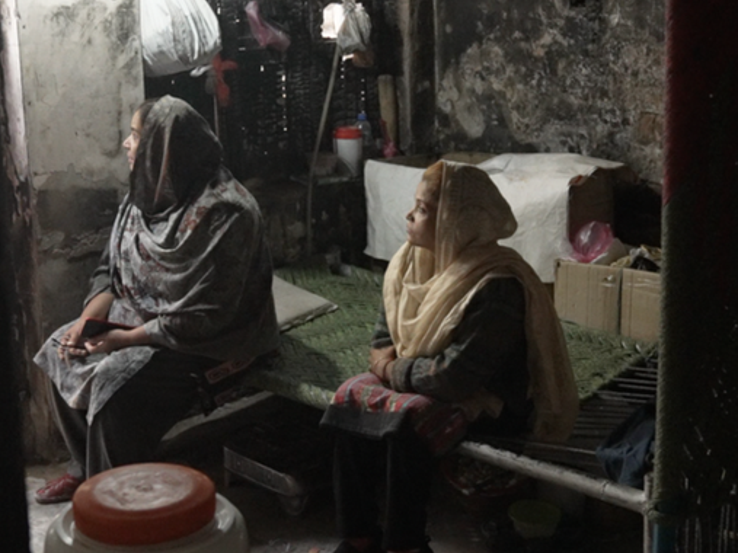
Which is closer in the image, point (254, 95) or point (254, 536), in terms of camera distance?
point (254, 536)

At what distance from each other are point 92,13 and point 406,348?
1.70m

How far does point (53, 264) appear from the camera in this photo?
4.25m

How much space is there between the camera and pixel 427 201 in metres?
3.42

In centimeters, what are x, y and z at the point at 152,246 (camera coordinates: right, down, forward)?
(-71, -10, 391)

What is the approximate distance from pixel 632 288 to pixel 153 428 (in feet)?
5.55

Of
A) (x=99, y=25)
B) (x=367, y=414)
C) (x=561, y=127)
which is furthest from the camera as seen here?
(x=561, y=127)

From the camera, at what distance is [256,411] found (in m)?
4.50

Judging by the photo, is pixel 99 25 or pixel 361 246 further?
pixel 361 246

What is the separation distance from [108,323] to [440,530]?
1.29 m

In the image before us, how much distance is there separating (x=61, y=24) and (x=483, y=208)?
67.5 inches

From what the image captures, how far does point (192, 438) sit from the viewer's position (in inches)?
172

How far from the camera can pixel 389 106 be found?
5460 mm

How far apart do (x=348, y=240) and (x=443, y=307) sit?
1.98 meters

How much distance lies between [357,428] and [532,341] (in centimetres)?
57

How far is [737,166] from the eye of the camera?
2157 mm

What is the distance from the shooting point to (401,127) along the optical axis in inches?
217

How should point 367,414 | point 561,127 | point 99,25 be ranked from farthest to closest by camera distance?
point 561,127, point 99,25, point 367,414

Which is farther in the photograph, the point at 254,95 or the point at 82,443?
the point at 254,95

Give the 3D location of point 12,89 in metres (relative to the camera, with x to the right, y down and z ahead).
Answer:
(-1.21, -0.63, 4.04)

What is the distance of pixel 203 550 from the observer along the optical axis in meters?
1.57

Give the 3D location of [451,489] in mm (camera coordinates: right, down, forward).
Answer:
(287, 737, 4073)

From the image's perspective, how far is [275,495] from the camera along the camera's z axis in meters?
4.12
